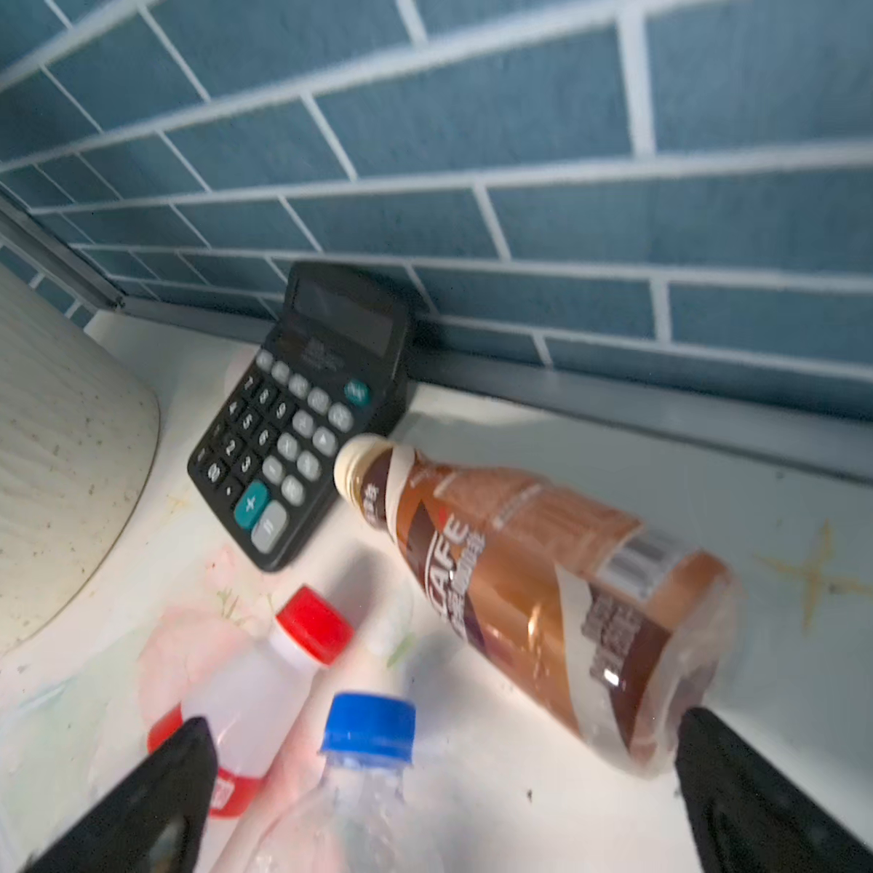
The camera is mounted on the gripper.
Out of the brown bottle and the calculator, which is closer to the end effector? Reply in plain English. -> Between the calculator and the brown bottle, the end-of-arm tool is nearest to the brown bottle.
